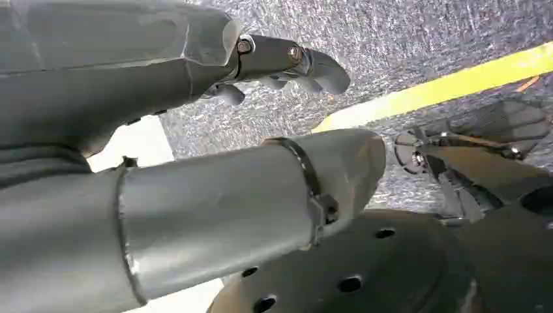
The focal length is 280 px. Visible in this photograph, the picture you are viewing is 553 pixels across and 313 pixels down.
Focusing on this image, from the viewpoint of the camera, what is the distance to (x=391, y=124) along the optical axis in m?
0.561

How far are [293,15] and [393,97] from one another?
0.271 meters

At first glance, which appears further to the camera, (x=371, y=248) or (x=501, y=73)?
(x=501, y=73)

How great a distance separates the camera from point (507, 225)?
0.533 feet

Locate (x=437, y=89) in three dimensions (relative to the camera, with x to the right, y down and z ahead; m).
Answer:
(0.281, -0.124, 0.497)

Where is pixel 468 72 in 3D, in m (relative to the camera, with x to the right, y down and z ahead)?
(0.315, -0.145, 0.466)

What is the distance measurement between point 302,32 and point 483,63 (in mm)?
338

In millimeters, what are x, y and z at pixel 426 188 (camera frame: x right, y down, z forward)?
(296, 63, 567)

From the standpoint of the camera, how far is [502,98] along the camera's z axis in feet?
1.480

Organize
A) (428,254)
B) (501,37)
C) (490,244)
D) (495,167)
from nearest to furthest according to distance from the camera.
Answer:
1. (428,254)
2. (490,244)
3. (495,167)
4. (501,37)

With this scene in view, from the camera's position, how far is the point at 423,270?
8.8 centimetres

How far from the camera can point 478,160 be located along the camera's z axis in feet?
0.963

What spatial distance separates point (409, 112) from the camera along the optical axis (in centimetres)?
53.5

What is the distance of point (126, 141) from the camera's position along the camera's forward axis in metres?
0.889

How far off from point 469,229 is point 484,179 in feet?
0.347

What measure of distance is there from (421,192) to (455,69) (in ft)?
0.807

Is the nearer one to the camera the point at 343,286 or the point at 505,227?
the point at 343,286

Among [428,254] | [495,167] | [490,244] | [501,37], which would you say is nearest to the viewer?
[428,254]

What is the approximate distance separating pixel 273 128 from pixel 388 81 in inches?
11.83

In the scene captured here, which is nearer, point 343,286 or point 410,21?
point 343,286

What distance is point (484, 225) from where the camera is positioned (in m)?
0.170

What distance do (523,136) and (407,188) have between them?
0.214m

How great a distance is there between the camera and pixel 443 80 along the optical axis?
48.8 centimetres
